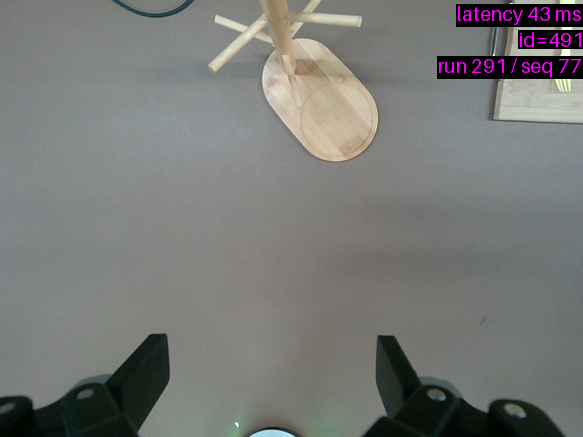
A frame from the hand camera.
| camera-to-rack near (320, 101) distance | 587mm |
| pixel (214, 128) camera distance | 611mm |
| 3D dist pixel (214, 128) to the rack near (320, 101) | 187mm |
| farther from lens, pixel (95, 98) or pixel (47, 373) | Pixel (47, 373) |
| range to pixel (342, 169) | 615mm |
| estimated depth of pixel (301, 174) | 619mm |
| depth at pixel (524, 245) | 626mm |
